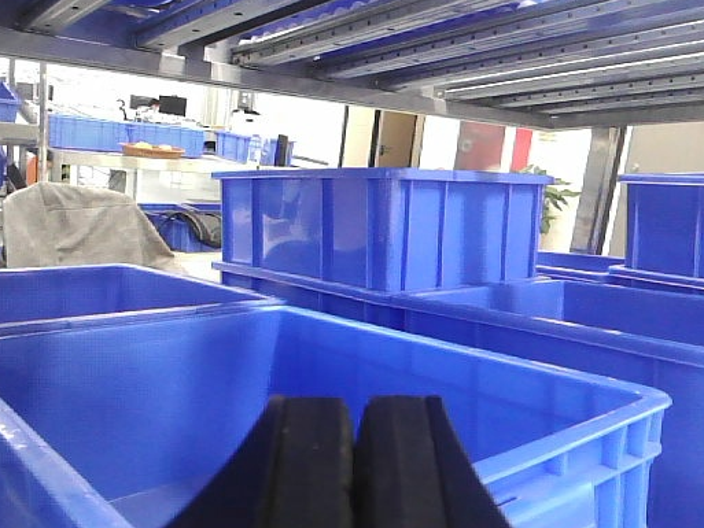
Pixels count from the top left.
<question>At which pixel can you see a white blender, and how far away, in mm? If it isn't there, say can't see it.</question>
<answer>can't see it</answer>
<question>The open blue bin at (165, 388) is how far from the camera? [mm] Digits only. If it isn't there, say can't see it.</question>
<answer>606</answer>
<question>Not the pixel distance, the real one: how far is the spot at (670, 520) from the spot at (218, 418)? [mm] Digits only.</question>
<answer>398</answer>
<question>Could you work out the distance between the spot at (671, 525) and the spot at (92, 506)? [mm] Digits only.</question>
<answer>485</answer>
